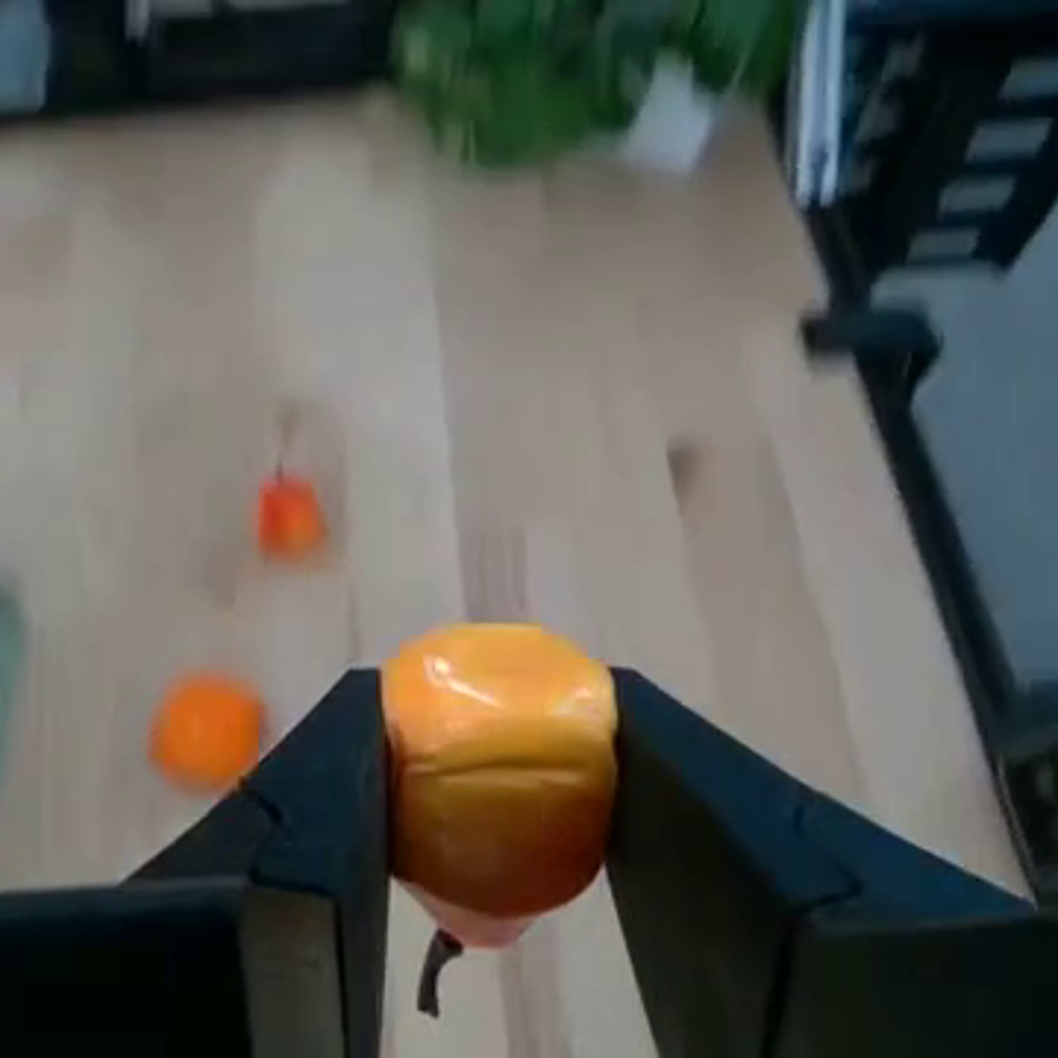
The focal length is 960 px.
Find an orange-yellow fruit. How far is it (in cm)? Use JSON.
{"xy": [492, 771], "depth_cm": 9.1}
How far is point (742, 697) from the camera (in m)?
0.365
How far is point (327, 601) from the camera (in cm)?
39.6
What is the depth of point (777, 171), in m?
0.494
